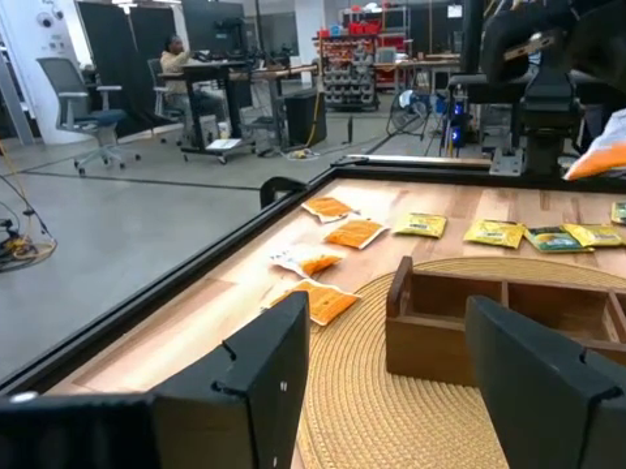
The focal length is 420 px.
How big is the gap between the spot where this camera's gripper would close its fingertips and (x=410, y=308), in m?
0.253

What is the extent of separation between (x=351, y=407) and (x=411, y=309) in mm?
106

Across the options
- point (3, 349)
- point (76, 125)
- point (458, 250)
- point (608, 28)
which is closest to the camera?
point (608, 28)

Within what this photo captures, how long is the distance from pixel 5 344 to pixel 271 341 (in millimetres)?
2090

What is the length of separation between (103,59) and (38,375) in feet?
14.329

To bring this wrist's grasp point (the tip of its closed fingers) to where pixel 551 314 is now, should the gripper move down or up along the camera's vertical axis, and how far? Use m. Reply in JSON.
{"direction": "down", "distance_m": 0.044}

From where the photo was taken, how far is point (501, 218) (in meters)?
0.551

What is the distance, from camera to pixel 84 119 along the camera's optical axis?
393.5 centimetres

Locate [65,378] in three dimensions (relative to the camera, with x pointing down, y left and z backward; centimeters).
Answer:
(11.3, 19.3, -34.9)

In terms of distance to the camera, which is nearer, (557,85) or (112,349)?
(112,349)

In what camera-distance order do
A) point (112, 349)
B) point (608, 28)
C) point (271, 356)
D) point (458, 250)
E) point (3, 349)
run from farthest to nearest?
point (3, 349) > point (458, 250) > point (112, 349) > point (608, 28) > point (271, 356)

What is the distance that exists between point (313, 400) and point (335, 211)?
1.176ft

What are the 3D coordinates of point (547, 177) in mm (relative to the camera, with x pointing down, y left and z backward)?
(-88, -364, -621)

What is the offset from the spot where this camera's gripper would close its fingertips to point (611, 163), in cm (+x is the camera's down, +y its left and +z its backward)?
(-6.8, -18.0, -15.7)

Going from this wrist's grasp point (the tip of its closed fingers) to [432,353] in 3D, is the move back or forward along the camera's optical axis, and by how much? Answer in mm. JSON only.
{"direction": "forward", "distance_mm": 182}

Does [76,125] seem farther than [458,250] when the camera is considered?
Yes

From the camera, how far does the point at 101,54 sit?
398.7 cm

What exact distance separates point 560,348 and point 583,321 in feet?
0.955

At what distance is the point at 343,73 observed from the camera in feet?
14.252

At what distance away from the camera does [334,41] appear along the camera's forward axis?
13.891 ft

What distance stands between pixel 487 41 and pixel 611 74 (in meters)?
0.093

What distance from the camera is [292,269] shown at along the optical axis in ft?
1.533

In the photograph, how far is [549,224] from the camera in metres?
0.514

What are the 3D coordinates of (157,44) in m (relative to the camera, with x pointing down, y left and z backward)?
(-1.824, 1.483, -4.215)

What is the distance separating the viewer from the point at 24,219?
3.042 meters

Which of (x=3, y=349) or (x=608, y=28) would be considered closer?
(x=608, y=28)

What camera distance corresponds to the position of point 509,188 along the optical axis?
25.27 inches
